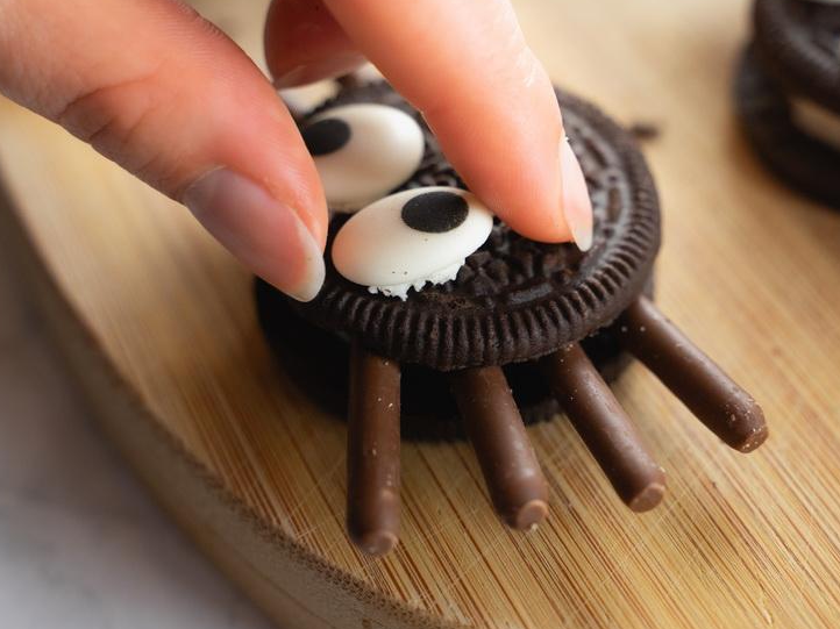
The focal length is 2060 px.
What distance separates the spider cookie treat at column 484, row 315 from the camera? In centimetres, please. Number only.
23.0
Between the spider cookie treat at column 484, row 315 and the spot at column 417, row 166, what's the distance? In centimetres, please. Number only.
2.6
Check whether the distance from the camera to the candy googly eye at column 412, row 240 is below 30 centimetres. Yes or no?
yes
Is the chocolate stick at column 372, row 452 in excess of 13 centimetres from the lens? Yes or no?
yes
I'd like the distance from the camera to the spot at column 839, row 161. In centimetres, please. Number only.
27.7
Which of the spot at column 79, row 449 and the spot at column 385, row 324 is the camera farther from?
spot at column 79, row 449
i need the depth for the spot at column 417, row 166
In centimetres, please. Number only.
24.7
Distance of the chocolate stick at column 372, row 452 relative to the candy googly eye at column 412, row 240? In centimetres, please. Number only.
2.6
